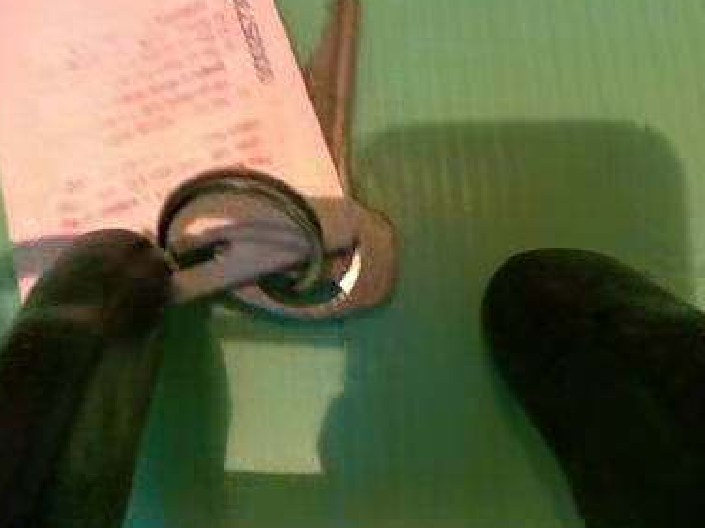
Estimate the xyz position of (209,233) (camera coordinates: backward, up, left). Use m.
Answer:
(-0.102, 0.004, 0.019)

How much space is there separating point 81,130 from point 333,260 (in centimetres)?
4.4

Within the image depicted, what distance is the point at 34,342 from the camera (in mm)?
71

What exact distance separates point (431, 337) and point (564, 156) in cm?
3.4

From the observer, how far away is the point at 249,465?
0.105 metres

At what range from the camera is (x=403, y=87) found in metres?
0.119

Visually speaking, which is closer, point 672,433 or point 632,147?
point 672,433

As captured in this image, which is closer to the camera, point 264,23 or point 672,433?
point 672,433

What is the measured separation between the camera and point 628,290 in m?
0.088

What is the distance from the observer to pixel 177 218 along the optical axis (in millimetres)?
104

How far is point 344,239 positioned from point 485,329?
23 millimetres

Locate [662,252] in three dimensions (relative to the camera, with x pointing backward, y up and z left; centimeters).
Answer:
(-11.2, 0.2, -4.4)

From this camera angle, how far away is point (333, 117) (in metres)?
0.113

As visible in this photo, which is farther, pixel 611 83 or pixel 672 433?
pixel 611 83

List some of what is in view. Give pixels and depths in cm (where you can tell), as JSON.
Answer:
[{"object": "metal ring", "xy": [256, 241]}, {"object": "white paper tag", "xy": [134, 44], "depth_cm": 11.6}, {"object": "key", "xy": [335, 79], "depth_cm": 11.6}]

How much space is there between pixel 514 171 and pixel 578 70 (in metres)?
0.019

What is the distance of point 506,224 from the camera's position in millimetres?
113

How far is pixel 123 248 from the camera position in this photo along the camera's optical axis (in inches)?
3.75
